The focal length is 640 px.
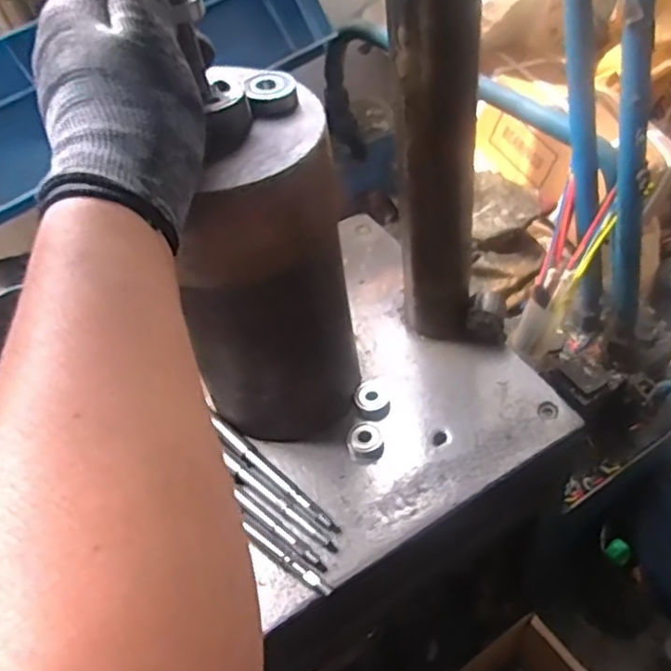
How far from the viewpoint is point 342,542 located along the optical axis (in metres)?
0.493

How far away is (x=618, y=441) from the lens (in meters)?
0.732

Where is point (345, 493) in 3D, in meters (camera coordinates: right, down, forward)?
(0.012, 0.131, 0.524)

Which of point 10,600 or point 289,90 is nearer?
point 10,600

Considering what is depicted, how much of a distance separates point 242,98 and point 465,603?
66.1 centimetres

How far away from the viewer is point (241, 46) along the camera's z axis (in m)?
0.715

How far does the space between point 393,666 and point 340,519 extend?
36.1 cm

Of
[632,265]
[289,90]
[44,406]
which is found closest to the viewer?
[44,406]

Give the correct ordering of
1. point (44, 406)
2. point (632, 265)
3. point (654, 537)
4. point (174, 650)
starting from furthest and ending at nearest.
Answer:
point (654, 537)
point (632, 265)
point (44, 406)
point (174, 650)

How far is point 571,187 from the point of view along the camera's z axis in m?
0.631

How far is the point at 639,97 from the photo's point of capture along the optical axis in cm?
50.2

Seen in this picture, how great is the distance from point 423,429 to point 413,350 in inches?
3.82

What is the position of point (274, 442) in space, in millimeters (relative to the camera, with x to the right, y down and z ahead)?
(-47, 95, 571)

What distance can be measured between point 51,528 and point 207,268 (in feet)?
0.809

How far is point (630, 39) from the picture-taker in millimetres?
484

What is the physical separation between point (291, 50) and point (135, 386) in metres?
0.569

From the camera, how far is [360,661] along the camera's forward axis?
727mm

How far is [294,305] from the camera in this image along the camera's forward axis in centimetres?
49.8

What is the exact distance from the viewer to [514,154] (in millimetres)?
1104

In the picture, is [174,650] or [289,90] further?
[289,90]

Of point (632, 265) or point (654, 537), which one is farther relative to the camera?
point (654, 537)

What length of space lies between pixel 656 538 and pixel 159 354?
0.643 m

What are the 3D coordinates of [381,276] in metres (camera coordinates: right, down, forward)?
(0.057, -0.062, 0.712)
